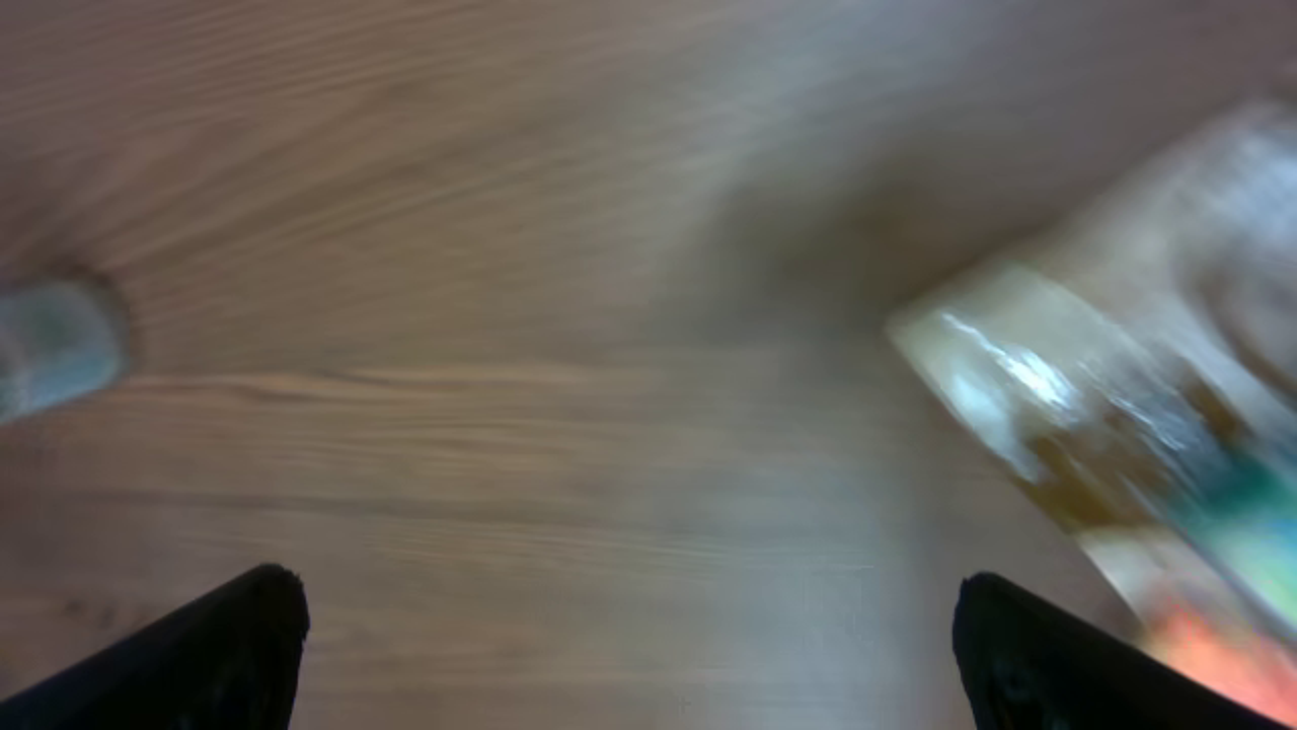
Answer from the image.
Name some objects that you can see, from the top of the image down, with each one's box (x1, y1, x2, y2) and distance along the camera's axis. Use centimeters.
clear plastic bag: [890, 101, 1297, 639]; 21.5 cm
grey cylindrical object: [0, 282, 128, 422]; 31.6 cm

